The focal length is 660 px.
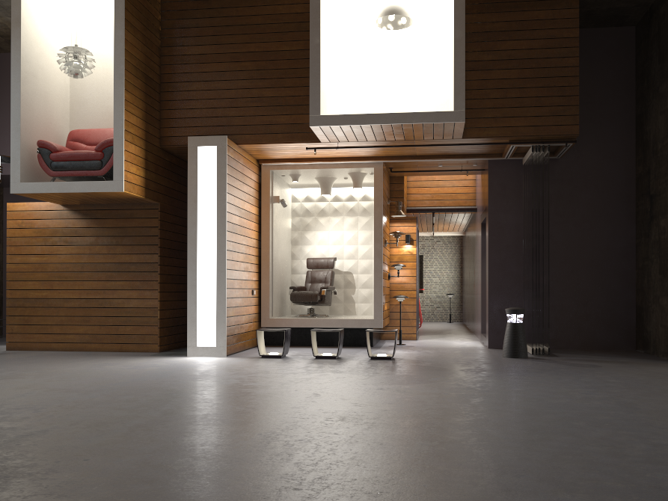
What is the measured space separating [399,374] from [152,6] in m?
6.48

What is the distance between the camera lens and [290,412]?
496cm

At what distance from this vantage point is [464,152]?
10.3 meters

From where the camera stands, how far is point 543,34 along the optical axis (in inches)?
366

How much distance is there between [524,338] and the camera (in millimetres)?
9053

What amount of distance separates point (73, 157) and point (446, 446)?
714 centimetres

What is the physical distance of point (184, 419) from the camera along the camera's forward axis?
4680mm

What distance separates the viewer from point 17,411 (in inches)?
198

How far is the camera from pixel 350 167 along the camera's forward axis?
10859mm

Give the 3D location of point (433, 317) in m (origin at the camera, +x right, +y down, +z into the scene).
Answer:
(3.01, 2.03, 19.92)

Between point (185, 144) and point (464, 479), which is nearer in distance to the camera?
point (464, 479)

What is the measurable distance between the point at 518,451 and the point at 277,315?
26.2 ft

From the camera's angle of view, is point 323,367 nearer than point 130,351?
Yes

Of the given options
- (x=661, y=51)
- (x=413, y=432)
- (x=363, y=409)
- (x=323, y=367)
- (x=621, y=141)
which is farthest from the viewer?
(x=621, y=141)

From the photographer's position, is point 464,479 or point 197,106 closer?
point 464,479

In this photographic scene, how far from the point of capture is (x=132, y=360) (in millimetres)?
8696

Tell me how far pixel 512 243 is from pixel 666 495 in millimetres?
7862

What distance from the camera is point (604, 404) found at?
17.3 feet

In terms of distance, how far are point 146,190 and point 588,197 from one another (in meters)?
6.72

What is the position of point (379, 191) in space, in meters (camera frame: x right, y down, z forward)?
(0.74, -0.94, 10.76)

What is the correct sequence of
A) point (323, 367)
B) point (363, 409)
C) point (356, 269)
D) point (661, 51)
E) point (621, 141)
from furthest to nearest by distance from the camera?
point (356, 269)
point (621, 141)
point (661, 51)
point (323, 367)
point (363, 409)

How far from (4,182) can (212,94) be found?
5170 mm

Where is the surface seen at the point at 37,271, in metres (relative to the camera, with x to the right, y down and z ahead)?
(-4.51, 0.32, 10.19)
